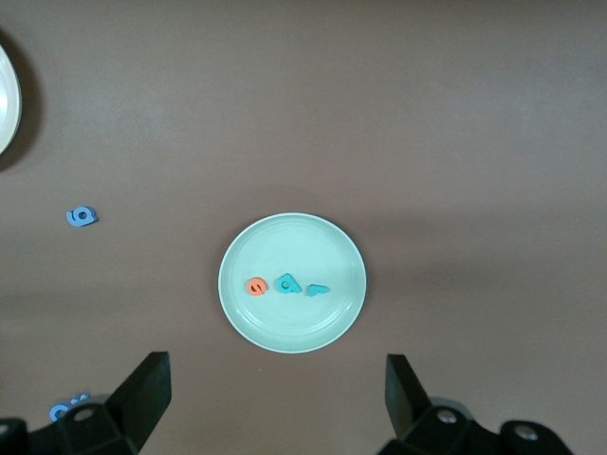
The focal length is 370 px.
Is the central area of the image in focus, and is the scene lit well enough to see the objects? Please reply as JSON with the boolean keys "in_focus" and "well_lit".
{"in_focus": true, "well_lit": true}

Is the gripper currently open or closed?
It is open.

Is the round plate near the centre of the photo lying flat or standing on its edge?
The plate is lying flat on the surface.

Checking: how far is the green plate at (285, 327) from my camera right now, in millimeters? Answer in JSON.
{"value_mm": 524}

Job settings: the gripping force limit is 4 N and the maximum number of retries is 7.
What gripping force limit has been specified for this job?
4 N

